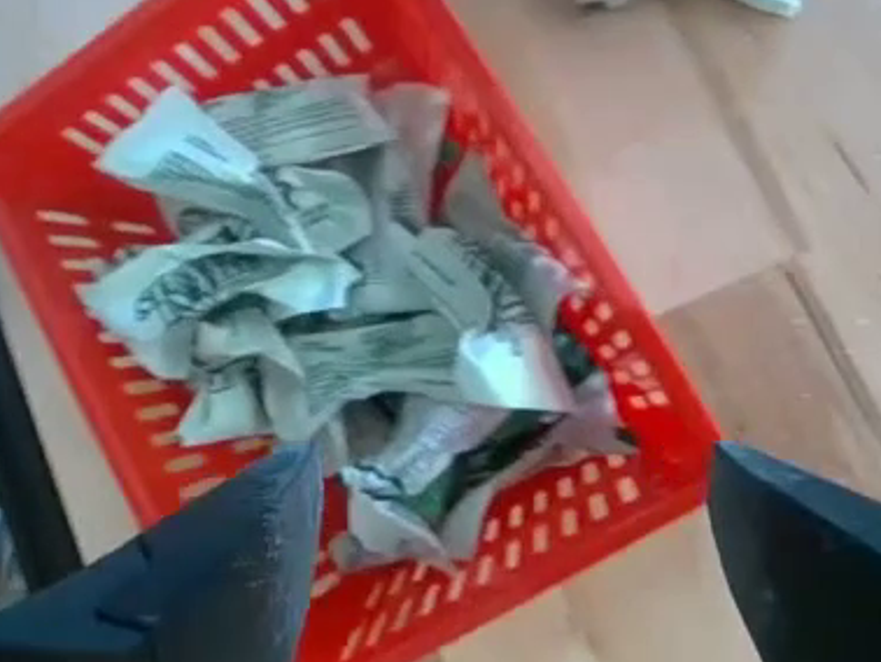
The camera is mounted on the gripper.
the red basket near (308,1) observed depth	18 cm.
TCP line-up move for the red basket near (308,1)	Left: 5 cm, up: 7 cm.
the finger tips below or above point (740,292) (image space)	Below.
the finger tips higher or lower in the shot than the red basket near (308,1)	Lower.
